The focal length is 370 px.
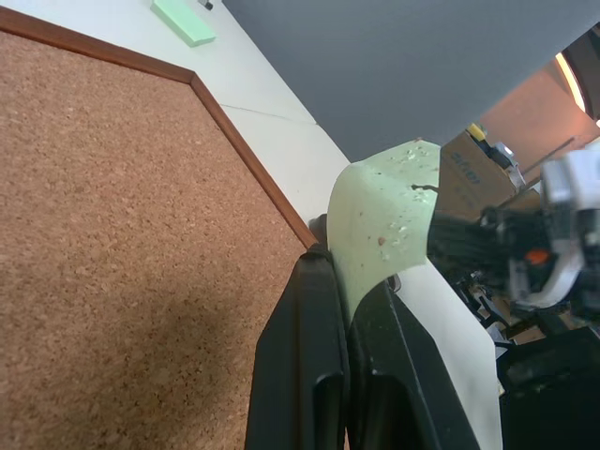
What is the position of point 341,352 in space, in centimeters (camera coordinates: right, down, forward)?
(0.7, 2.1, 6.1)

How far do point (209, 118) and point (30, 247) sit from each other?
181 mm

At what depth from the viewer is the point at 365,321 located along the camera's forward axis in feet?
0.216

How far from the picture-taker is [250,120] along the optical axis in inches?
14.87

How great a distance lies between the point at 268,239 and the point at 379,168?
0.160 metres

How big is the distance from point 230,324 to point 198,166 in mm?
105

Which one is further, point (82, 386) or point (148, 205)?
point (148, 205)

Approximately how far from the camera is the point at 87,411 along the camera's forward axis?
0.349 ft

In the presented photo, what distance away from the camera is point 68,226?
0.137 m

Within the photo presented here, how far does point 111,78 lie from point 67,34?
0.031m

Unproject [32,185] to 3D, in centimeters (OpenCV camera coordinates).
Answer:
(-10.0, -1.7, 13.6)

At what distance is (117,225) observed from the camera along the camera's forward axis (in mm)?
154

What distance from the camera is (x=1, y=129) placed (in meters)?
0.141

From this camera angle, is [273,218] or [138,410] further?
[273,218]

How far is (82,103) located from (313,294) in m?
0.178

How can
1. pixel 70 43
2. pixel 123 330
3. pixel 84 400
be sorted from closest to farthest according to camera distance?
pixel 84 400 < pixel 123 330 < pixel 70 43

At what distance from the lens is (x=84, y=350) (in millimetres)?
116

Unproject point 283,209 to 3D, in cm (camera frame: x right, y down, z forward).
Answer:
(-1.2, -1.4, 26.9)

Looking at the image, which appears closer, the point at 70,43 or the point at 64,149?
the point at 64,149

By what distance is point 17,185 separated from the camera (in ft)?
0.434

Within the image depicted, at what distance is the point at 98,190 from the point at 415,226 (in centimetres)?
14.2

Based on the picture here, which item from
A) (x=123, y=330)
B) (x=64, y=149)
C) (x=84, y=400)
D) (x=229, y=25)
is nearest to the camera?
(x=84, y=400)

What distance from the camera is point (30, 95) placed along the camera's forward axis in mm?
162
